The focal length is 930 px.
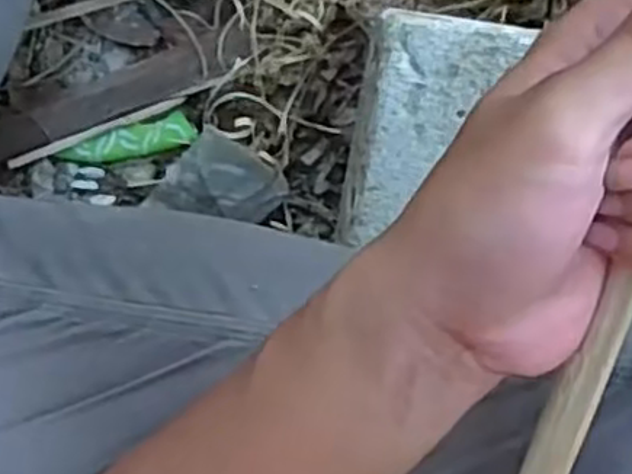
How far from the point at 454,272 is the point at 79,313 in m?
0.177

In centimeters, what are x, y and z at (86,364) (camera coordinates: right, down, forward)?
(-9.2, 5.1, 36.7)

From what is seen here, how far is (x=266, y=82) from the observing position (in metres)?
0.559

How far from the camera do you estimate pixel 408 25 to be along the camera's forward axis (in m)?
0.468

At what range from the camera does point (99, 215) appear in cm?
41.0

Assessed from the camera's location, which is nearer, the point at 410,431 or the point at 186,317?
the point at 410,431

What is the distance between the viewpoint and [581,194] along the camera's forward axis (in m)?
0.240

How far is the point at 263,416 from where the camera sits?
1.003 ft

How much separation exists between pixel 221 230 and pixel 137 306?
0.062 metres

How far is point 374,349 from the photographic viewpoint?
11.07 inches

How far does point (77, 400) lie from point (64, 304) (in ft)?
0.127

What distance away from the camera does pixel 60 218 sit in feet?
1.313

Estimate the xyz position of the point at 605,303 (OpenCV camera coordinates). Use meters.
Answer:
(0.083, 0.019, 0.276)

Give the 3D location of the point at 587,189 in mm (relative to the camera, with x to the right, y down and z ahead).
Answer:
(68, -12, 240)

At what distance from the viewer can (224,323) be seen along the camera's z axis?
1.231 ft

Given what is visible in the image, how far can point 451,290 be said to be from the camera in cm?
25.9

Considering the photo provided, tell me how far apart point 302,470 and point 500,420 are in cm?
9.5

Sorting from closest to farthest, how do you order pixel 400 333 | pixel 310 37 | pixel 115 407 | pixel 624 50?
pixel 624 50
pixel 400 333
pixel 115 407
pixel 310 37

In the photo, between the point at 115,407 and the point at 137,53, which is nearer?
the point at 115,407

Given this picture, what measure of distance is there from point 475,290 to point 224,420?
109 mm

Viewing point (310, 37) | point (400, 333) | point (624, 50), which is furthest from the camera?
point (310, 37)

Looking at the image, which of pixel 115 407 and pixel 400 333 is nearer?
pixel 400 333
